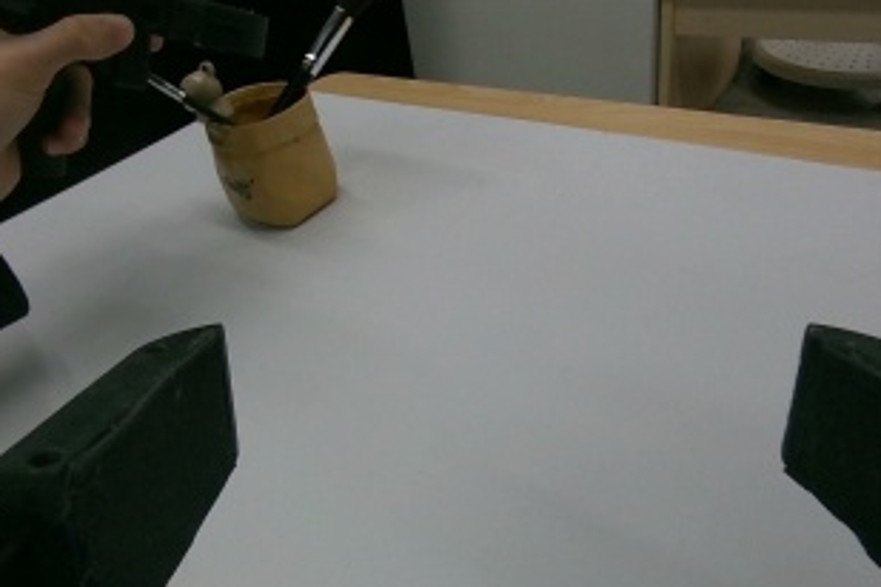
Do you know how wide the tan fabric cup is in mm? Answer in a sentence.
That'd be about 75 millimeters.
